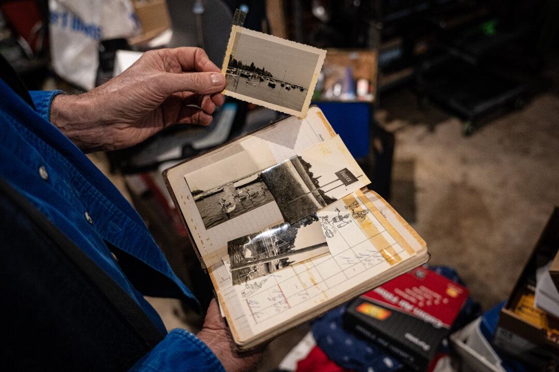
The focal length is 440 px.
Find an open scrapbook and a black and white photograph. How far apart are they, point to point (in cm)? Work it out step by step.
Open scrapbook: at (288, 227), depth ≈ 41.4 cm
Black and white photograph: at (271, 71), depth ≈ 43.7 cm
Offset in the image plane ≈ 15.6 cm
Depth offset = 43.7 − 41.4 = 2.3 cm
Straight-line distance = √(offset in the image plane² + depth offset²) = √(15.6² + 2.3²) = 15.8 cm
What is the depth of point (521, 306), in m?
0.552
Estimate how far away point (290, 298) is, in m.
0.379
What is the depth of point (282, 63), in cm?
43.6
